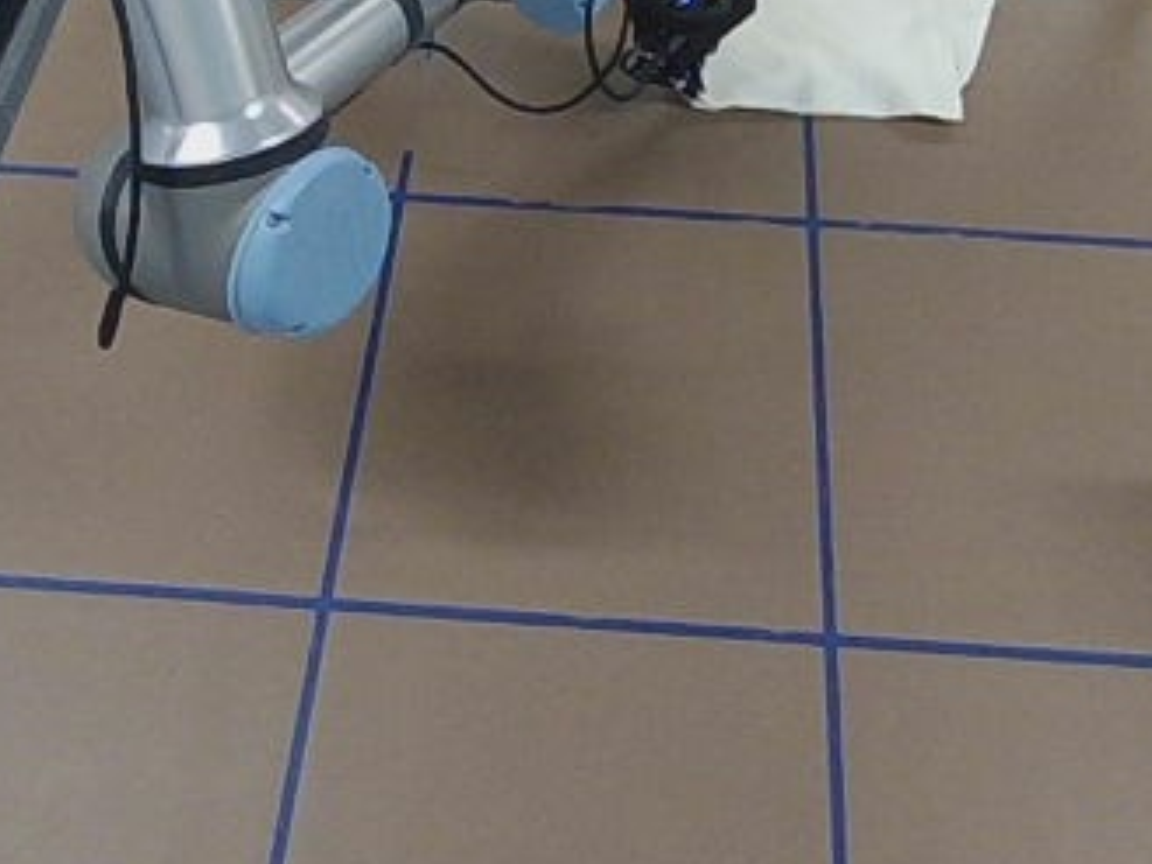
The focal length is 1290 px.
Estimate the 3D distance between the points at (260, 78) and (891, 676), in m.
0.65
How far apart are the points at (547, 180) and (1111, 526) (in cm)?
59.1
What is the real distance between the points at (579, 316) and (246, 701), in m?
0.43
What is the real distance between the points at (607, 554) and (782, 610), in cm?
14.6
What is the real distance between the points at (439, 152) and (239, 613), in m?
0.49
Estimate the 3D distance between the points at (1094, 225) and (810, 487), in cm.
40.6
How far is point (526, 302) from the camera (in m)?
1.19
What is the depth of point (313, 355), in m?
1.16
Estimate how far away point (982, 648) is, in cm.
100.5
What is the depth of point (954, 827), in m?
0.93
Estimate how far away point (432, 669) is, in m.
1.00
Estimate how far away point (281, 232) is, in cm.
72.2
